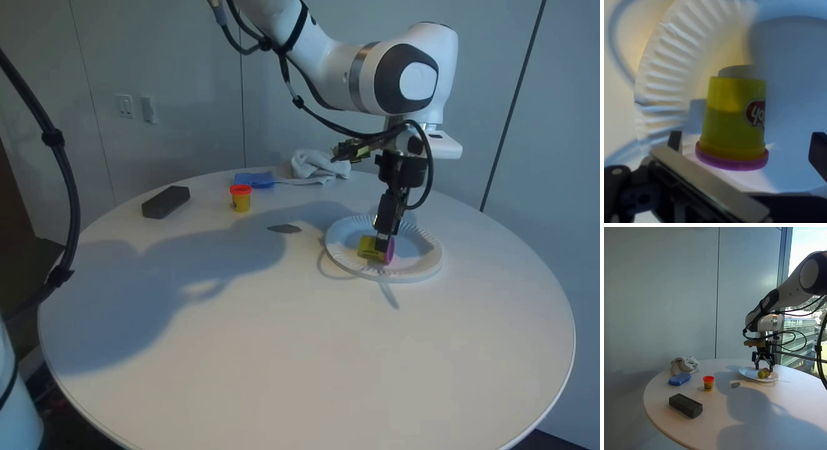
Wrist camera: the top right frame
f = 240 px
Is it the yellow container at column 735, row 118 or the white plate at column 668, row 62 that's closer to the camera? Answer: It looks like the yellow container is nearer.
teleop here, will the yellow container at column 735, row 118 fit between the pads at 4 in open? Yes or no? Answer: yes
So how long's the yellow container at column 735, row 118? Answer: Roughly 2.1 in at its longest.
